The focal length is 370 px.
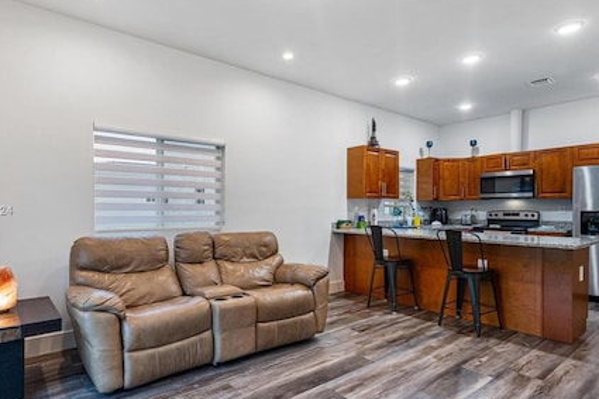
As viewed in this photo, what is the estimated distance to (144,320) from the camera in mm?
2499

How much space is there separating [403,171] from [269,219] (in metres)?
3.23

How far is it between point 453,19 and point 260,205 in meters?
2.70

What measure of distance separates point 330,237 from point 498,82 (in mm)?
2986

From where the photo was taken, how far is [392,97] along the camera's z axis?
5.69 m

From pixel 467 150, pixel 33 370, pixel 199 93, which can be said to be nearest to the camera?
pixel 33 370

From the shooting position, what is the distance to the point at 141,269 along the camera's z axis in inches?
126

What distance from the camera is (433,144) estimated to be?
7316mm

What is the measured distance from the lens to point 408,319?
164 inches

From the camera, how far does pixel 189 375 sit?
272 cm

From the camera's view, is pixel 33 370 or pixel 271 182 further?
pixel 271 182

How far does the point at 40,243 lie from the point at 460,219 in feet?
21.4

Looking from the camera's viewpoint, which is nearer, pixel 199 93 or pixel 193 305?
pixel 193 305

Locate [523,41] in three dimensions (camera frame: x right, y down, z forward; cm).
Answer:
(218, -153, 381)

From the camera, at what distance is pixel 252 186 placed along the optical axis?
4.47 meters

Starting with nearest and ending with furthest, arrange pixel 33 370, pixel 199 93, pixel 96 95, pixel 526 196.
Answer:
1. pixel 33 370
2. pixel 96 95
3. pixel 199 93
4. pixel 526 196

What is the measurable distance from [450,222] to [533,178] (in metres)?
1.68

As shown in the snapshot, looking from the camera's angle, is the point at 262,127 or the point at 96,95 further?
the point at 262,127

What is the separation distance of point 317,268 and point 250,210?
1.22 metres

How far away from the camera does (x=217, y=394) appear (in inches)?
96.5

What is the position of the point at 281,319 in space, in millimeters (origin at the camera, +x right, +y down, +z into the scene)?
(-166, 1038, 3187)

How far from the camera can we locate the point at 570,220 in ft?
19.2

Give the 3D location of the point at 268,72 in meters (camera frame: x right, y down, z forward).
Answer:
(-0.39, -1.54, 4.61)
